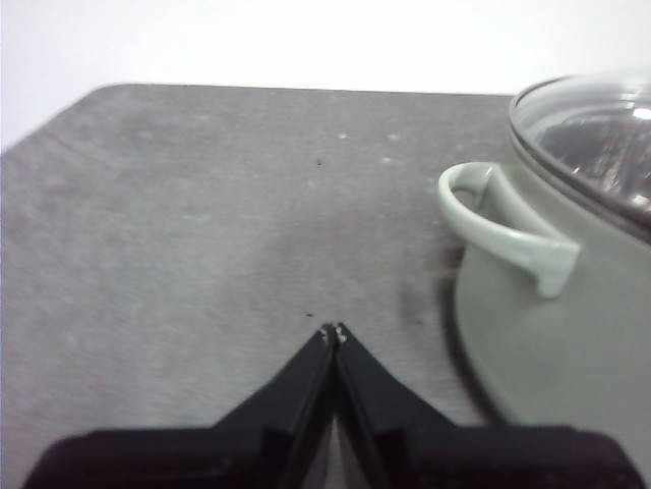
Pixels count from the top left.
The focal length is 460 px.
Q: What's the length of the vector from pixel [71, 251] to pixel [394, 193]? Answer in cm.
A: Approximately 28.8 centimetres.
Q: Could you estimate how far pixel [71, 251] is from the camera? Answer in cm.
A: Approximately 35.9 centimetres.
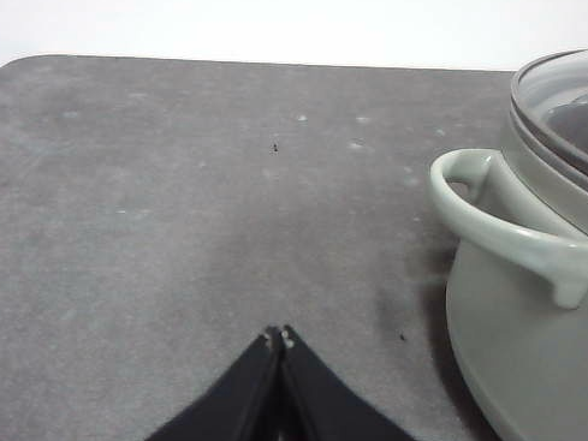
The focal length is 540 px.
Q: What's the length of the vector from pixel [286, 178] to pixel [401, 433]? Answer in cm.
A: Approximately 38.9 centimetres.
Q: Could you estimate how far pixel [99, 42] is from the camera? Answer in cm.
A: Approximately 72.8 centimetres.
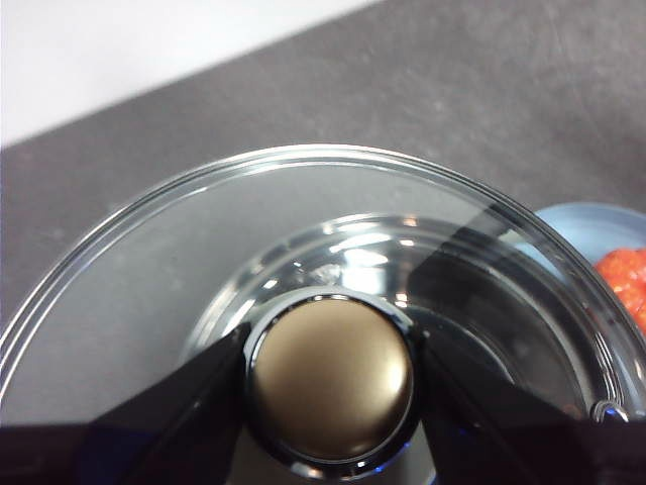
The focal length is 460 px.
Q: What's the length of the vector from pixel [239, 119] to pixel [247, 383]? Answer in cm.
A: Approximately 55.8 centimetres.
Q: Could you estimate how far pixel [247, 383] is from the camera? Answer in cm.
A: Approximately 10.4 centimetres.
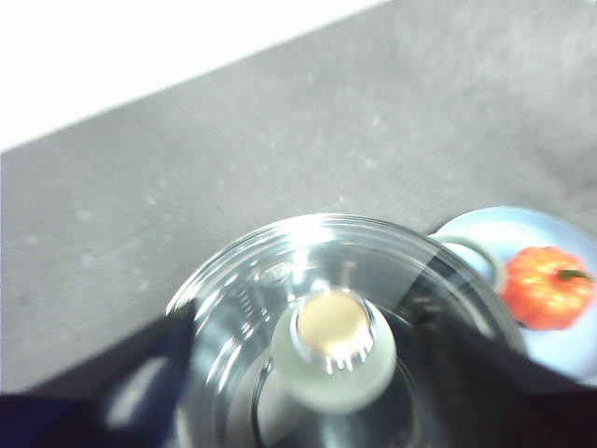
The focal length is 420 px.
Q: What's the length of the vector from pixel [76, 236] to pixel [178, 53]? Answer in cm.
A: Approximately 33.4 centimetres.
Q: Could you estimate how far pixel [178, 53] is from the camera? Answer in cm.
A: Approximately 67.7 centimetres.
